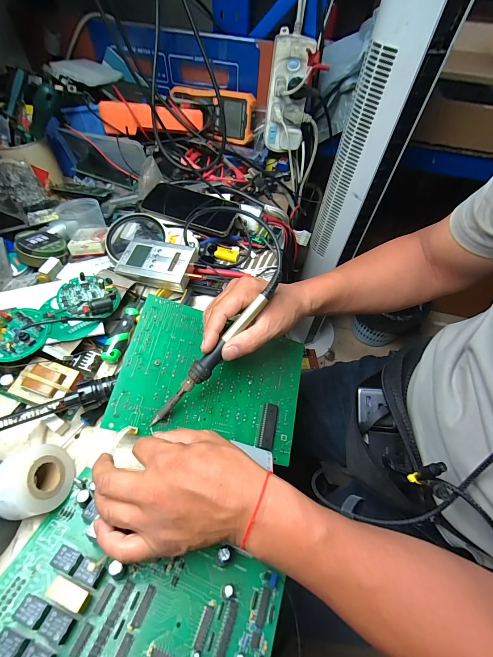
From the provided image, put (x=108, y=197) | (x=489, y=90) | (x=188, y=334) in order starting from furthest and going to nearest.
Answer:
1. (x=489, y=90)
2. (x=108, y=197)
3. (x=188, y=334)

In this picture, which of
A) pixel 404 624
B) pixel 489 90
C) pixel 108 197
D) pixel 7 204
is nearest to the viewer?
pixel 404 624

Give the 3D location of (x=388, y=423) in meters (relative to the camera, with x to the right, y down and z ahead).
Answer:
(0.179, 0.119, 0.374)

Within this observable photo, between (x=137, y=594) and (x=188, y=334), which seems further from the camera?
(x=188, y=334)

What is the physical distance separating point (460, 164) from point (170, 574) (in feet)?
3.174

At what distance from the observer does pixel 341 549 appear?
0.224 meters

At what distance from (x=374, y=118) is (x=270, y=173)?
0.222 meters

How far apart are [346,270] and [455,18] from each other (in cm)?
42.5

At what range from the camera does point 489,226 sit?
0.975 ft

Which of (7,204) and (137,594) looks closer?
(137,594)

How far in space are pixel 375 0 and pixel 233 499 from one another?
132.4 centimetres

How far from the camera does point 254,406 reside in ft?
1.208

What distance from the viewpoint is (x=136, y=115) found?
1.701 feet

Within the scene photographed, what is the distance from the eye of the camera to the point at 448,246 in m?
0.350

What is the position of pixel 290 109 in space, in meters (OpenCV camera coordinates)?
(0.088, -0.437, 0.593)

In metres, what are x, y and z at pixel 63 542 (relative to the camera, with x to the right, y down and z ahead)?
(-0.165, 0.193, 0.268)

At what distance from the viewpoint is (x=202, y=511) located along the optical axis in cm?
23.0

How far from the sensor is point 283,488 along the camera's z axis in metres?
0.248

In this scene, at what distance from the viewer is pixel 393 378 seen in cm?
38.8

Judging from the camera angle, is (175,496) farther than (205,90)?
No

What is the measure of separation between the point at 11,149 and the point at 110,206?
169 mm

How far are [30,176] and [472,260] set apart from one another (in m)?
0.676

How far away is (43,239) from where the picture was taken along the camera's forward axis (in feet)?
1.517
